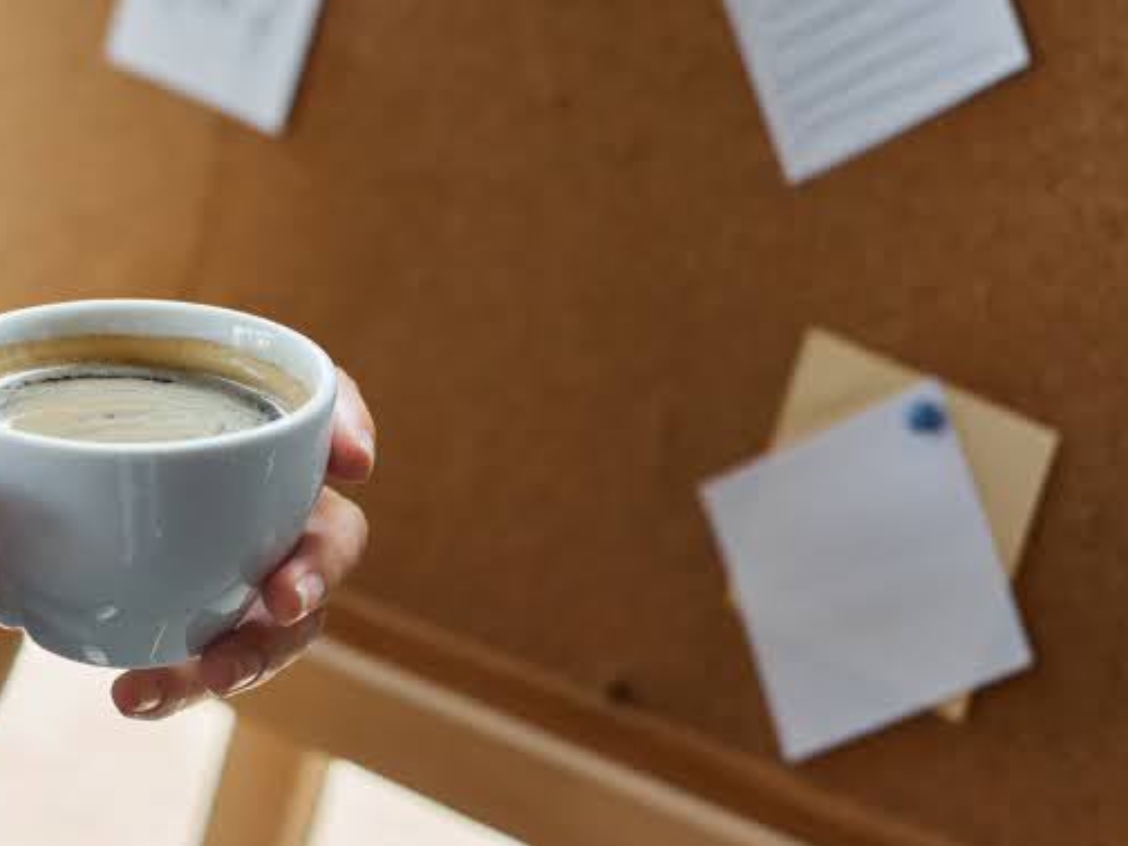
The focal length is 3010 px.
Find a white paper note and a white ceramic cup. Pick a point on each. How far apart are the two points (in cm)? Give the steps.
White paper note: pixel (865, 571), depth ≈ 94.6 cm
White ceramic cup: pixel (126, 502), depth ≈ 66.9 cm
Gap across the image ≈ 23.1 cm
Depth gap = 94.6 − 66.9 = 27.7 cm
Straight-line distance = √(gap across the image² + depth gap²) = √(23.1² + 27.7²) = 36.1 cm
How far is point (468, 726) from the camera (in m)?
0.989
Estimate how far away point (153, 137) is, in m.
1.091
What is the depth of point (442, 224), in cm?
101.5
